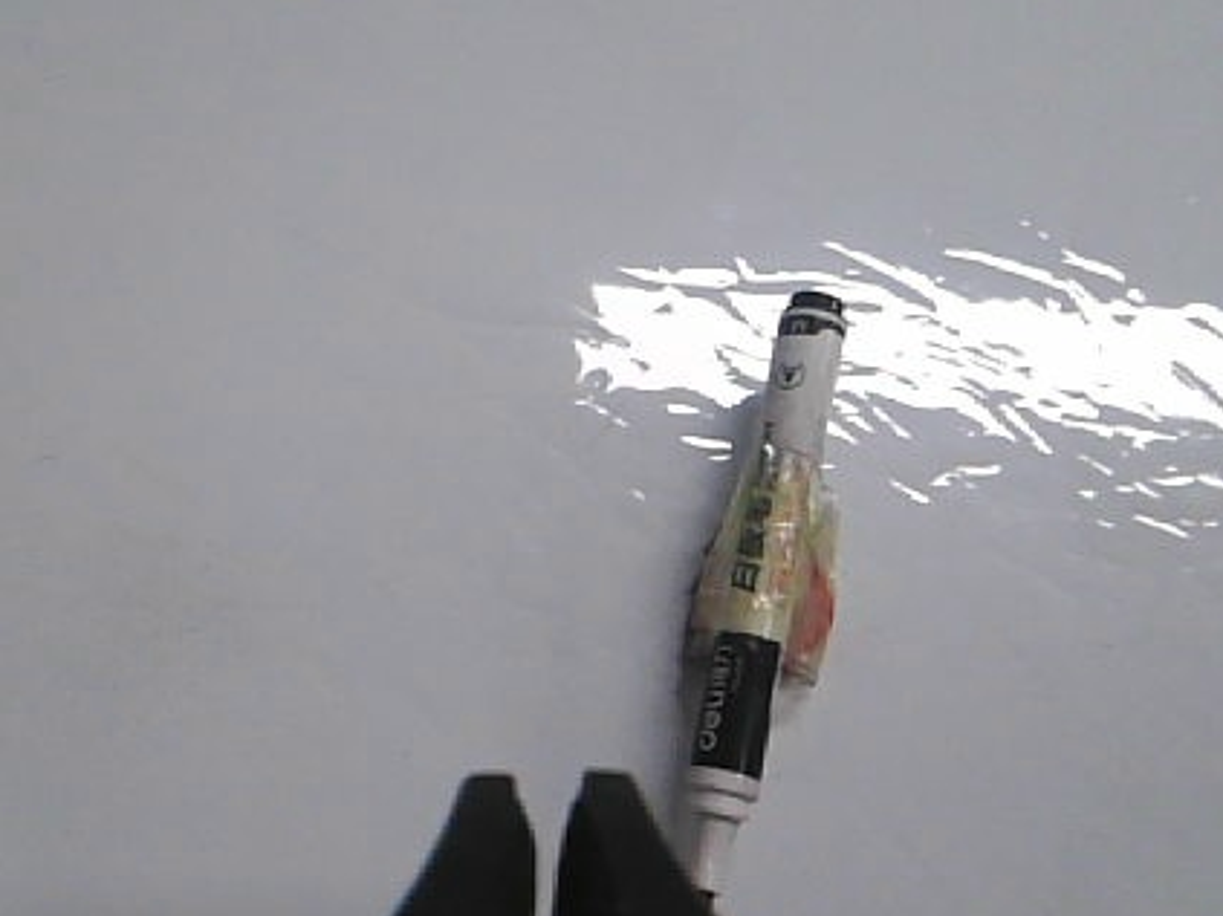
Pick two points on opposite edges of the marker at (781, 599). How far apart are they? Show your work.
Actual span ≈ 3.2 cm
Endpoints: (695, 582), (837, 611)
Span in the image = √((837 - 695)² + (611 - 582)²) = 145 px
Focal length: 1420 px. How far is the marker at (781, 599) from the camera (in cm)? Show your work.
Distance from the camera = focal length · actual span / span in the image = 1420 · 3.2 / 145 = 31.3 cm
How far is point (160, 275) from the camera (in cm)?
33.7
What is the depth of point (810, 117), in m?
0.374
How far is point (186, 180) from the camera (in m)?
0.347
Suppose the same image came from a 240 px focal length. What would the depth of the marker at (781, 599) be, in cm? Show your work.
Distance from the camera = focal length · actual span / span in the image = 240 · 3.2 / 145 = 5.3 cm
